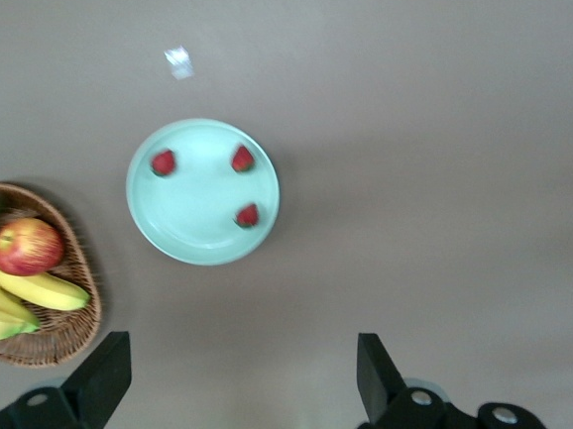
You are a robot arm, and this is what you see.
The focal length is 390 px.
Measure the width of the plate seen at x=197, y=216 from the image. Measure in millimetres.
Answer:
203
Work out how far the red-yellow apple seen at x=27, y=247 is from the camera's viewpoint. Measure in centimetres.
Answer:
47.8
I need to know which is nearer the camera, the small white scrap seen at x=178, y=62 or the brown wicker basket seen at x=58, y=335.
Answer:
small white scrap
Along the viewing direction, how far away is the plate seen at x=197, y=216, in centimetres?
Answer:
53.5
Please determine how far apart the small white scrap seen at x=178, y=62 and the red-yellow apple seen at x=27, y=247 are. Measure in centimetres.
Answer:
30.0
